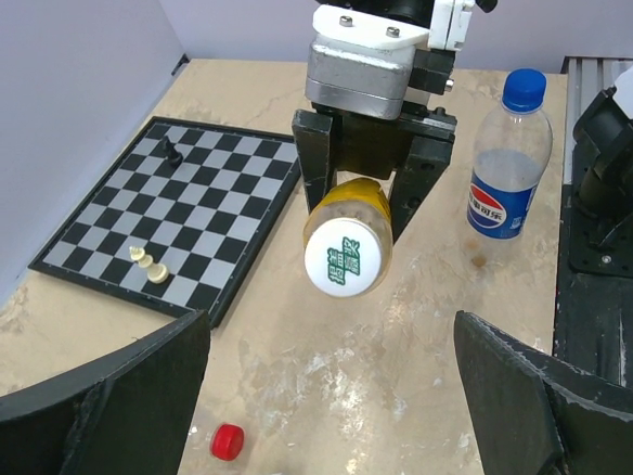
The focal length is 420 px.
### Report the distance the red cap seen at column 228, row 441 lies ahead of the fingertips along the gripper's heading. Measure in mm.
About 51 mm.

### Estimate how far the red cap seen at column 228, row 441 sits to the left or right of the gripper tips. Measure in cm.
Looks like 11.0 cm left.

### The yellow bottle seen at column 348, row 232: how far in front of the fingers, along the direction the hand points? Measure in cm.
Close to 3.0 cm.

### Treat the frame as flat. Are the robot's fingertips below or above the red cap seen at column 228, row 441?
The robot's fingertips appear above the red cap seen at column 228, row 441 in the frame.

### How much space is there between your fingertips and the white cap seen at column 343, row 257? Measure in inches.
The fingertips are 1.0 in from the white cap seen at column 343, row 257.

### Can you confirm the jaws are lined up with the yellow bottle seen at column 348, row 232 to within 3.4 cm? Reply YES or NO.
YES

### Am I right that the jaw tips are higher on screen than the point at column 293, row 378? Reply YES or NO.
YES.

